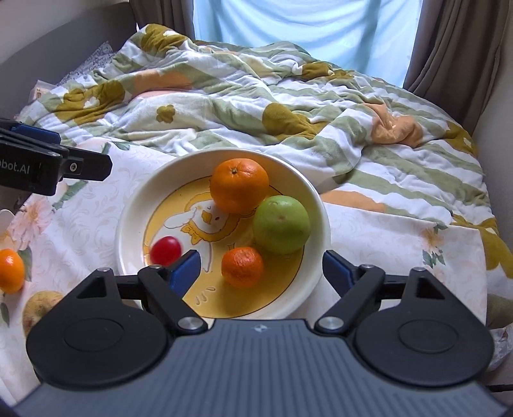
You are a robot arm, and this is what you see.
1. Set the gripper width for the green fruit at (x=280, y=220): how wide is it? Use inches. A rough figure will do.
2 in.
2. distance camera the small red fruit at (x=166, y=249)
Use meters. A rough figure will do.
0.19 m.
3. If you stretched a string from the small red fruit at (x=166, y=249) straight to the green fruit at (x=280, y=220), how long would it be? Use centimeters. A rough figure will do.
10 cm.
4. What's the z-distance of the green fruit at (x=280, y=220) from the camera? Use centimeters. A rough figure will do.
19 cm.
